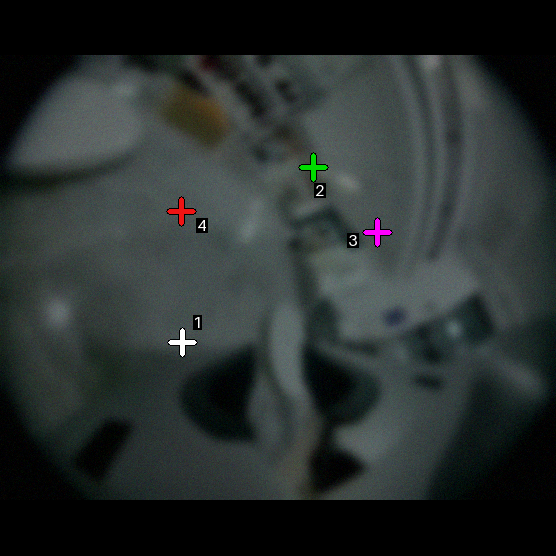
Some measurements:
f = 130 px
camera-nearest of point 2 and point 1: point 1
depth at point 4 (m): 0.10
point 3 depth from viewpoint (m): 2.94
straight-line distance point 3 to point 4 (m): 4.19
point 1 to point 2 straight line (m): 5.94
